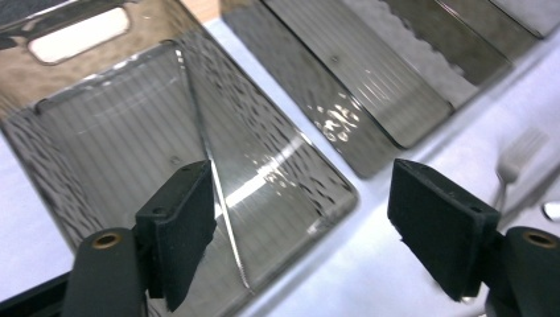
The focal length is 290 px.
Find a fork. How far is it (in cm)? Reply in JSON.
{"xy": [523, 148], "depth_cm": 31.1}
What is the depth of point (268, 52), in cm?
28.6
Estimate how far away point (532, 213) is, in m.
0.281
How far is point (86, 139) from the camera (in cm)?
26.1
